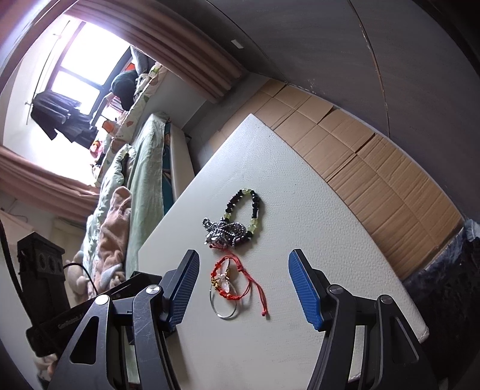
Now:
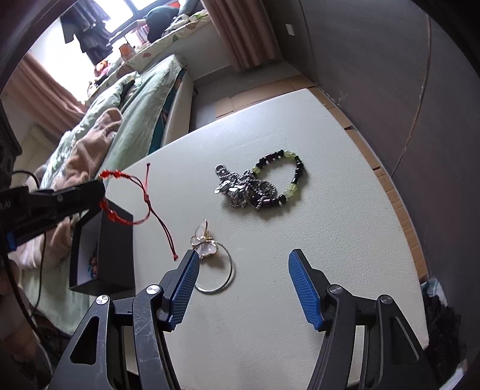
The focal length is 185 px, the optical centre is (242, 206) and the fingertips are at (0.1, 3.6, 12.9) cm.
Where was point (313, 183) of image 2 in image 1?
[269, 210]
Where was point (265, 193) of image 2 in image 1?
[236, 233]
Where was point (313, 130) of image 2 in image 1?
[262, 157]
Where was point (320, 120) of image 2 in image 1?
[267, 144]
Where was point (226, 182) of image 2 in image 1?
[209, 233]
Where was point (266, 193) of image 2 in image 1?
[237, 233]
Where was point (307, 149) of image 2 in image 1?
[261, 178]
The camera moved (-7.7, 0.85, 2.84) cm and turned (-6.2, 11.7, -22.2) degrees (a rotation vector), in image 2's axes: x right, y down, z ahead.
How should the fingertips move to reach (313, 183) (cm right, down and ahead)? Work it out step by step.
In image 1: (269, 210)
Lens distortion: small
With the camera's turn undone = (269, 210) rotated by (6.2, -11.7, 22.2) degrees = (232, 193)
Disparity in x = 232 - 313 = -81 px
Pixels from centre = 232 - 242 = -10 px
Depth = (focal length * move right - pixels from centre * move ahead) / disparity = (185 * (-7.7) - (-10) * 2.84) / (-81) = (-1424.5 - (-28.4)) / (-81) = -1396.1 / (-81) = 17.2 cm
Right of the camera ~ 6.9 cm
Down from the camera ~ -2.3 cm
Offset = (right, down, depth) - fingertips = (6.9, -2.3, 17.2) - (0.1, 3.6, 12.9) = (6.8, -5.9, 4.3) cm
Would closing now pinch that exact spot? no
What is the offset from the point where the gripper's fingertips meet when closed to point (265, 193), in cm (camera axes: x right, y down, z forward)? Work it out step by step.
In image 1: (236, 233)
Lens distortion: small
With the camera's turn undone = (236, 233) rotated by (6.2, -11.7, 22.2) degrees = (192, 202)
Disparity in x = 192 - 265 = -73 px
Pixels from centre = 192 - 242 = -50 px
Depth = (focal length * move right - pixels from centre * move ahead) / disparity = (185 * (-7.7) - (-50) * 2.84) / (-73) = (-1424.5 - (-142)) / (-73) = -1282.5 / (-73) = 17.6 cm
Right of the camera = (x - centre x) * depth / focal length = (265 - 242) * 17.6 / 185 = 2.2 cm
Down from the camera = (y - centre y) * depth / focal length = (193 - 206) * 17.6 / 185 = -1.2 cm
Offset = (right, down, depth) - fingertips = (2.2, -1.2, 17.6) - (0.1, 3.6, 12.9) = (2.1, -4.8, 4.7) cm
Would closing now pinch that exact spot? no
